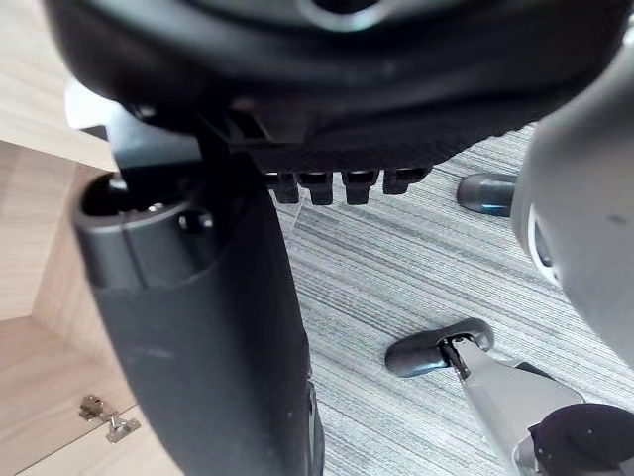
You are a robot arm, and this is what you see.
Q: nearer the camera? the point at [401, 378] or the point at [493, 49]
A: The point at [493, 49].
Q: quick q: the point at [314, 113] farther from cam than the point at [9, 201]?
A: No.
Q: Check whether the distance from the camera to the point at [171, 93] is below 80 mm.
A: Yes.
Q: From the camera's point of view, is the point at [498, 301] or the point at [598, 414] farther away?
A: The point at [498, 301].
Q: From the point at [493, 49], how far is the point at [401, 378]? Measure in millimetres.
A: 599 mm.
